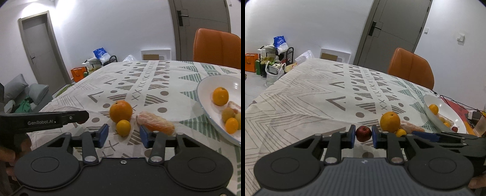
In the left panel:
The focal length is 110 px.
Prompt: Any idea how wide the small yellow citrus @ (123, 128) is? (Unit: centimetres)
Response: Best guess: 2.4cm.

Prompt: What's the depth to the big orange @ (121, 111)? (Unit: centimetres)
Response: Looks like 19.2cm.

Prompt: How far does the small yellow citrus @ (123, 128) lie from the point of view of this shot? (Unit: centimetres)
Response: Looks like 17.2cm.

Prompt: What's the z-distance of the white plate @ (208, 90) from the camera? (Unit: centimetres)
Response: 18.4cm, roughly.

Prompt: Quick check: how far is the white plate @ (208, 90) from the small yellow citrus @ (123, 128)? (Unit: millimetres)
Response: About 185mm, straight-line.

